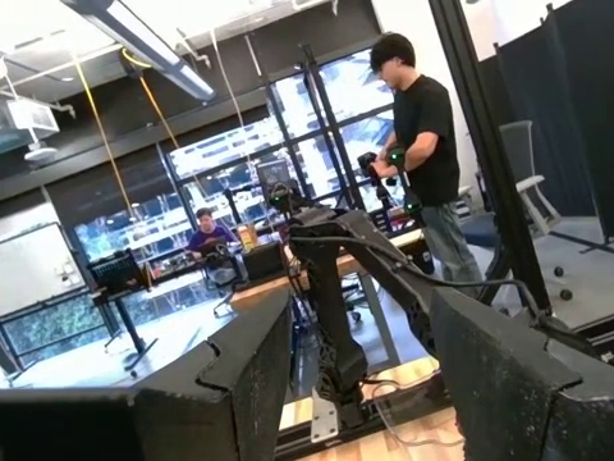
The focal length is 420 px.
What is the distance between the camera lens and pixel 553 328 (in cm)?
39.4

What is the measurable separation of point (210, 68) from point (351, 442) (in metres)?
4.50

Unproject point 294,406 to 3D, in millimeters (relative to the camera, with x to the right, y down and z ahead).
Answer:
(-26, 378, 886)

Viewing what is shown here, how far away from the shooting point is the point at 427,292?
0.49 m

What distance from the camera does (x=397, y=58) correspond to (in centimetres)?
215.0

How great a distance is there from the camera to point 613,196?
115.75 inches

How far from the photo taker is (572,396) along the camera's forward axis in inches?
2.11

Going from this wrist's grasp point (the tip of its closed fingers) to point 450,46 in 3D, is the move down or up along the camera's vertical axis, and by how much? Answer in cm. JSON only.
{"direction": "up", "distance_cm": 31.6}

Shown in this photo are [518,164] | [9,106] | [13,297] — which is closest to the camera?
[518,164]

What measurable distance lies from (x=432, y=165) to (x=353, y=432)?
1.70 meters

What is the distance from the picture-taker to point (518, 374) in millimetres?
64

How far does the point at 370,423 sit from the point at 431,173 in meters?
1.68

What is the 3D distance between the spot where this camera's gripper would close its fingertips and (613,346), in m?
0.80

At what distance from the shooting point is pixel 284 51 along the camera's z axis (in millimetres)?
4527

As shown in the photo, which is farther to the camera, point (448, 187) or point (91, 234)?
point (91, 234)

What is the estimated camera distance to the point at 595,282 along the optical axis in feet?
8.54

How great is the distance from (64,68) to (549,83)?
4301 mm

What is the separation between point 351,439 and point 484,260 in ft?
7.62

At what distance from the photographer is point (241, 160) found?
15.250 ft

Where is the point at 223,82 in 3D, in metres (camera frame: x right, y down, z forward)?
(-0.901, -1.595, 4.523)

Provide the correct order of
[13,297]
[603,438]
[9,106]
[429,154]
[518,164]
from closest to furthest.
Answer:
1. [603,438]
2. [429,154]
3. [518,164]
4. [9,106]
5. [13,297]

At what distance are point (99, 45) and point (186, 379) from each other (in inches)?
180.68

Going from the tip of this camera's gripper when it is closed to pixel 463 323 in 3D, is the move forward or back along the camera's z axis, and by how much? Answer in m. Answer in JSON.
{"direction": "back", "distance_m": 0.026}

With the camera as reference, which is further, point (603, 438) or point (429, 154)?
point (429, 154)

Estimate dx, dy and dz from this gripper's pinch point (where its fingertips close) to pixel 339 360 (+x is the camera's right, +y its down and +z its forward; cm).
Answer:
(4.2, 20.5, 60.5)

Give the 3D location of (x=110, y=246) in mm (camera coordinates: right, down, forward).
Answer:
(-2201, 181, 4729)

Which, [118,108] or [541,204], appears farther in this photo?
[118,108]
